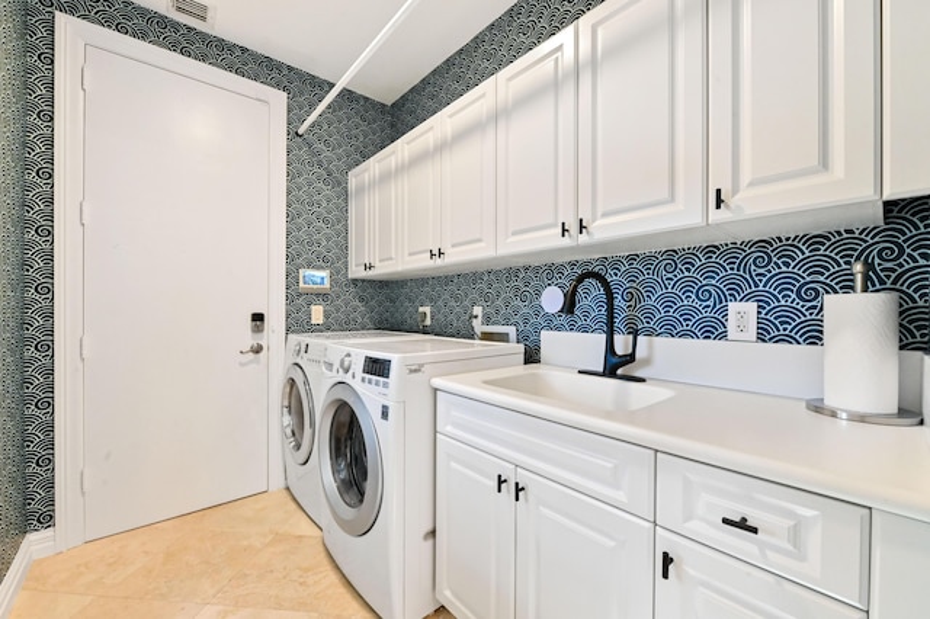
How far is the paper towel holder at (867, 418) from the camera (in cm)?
91.3
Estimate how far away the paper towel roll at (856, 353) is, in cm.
93.4
